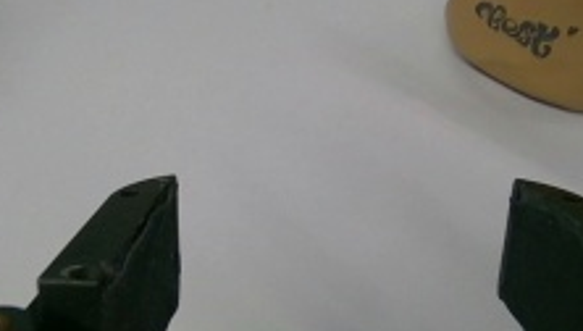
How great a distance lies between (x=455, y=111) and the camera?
227 millimetres

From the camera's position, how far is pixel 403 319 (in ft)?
0.584

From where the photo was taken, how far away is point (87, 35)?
0.307 metres

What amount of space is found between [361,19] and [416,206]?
0.111 m

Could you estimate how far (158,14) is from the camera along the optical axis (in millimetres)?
308

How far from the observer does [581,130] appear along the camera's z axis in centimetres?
21.2

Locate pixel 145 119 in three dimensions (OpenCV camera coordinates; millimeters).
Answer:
(-65, -21, 257)

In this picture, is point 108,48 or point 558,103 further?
point 108,48

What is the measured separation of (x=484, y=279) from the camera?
0.595ft

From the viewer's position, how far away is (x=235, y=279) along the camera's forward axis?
197 millimetres

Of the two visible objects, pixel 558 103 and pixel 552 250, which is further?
pixel 558 103

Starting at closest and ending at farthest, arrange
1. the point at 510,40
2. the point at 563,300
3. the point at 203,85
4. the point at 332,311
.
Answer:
1. the point at 563,300
2. the point at 332,311
3. the point at 510,40
4. the point at 203,85

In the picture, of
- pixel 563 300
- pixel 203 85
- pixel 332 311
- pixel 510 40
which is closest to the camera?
pixel 563 300

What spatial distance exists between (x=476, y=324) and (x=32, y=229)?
6.74 inches

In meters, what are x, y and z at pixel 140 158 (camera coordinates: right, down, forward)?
(-0.064, -0.003, 0.243)

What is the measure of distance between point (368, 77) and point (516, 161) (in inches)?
2.86

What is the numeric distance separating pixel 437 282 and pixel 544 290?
0.100 meters

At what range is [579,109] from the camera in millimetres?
213

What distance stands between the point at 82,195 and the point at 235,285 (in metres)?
0.082

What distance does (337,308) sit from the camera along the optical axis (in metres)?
0.184

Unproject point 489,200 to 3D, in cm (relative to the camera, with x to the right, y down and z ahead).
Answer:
(6.9, 1.2, 19.9)

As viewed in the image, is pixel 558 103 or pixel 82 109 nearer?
pixel 558 103

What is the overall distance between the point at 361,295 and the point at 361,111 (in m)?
0.083
